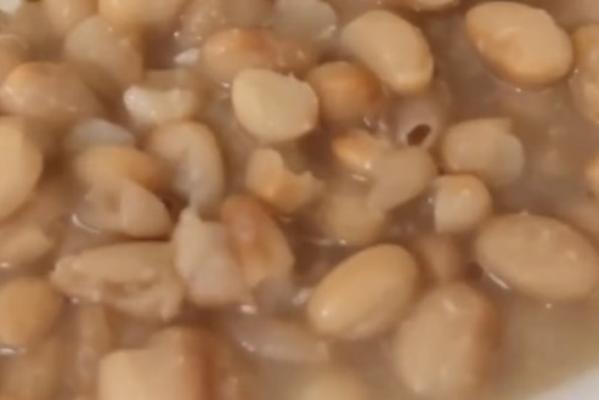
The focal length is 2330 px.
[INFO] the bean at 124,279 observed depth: 25 cm
